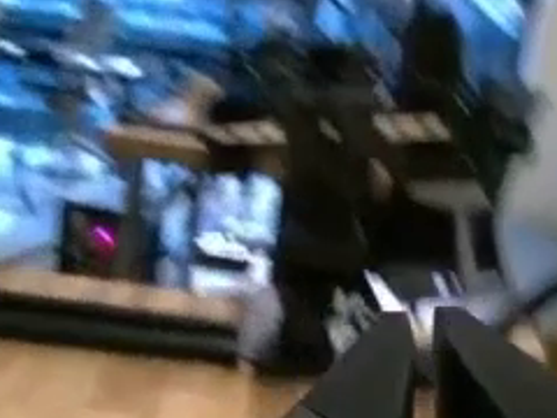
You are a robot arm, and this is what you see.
[request] From where this photo was taken, how far away is the surface at <152, 173>?
[reply] Somewhere near 2.27m.
[request] how far away is the surface at <346, 370> from the camera in this shot
[reply] Around 0.08m.
[request] Say the depth of the surface at <12, 142>.
[reply] Approximately 4.53m.
[request] For this image, determine the depth of the surface at <205, 35>.
[reply] Its depth is about 4.43m.
[request] Please tell me the depth of the surface at <149, 296> as seen from the camera.
[reply] That's 0.88m.
[request] camera to the surface at <179, 114> distance pls
[reply] About 2.36m from the camera.
[request] Work out how far the surface at <119, 52> is from the camera's viewpoint.
[reply] Depth: 4.46m.
[request] Please compute the straight-line distance between the surface at <205, 35> and the surface at <179, 114>.
[reply] Best guess: 2.19m.
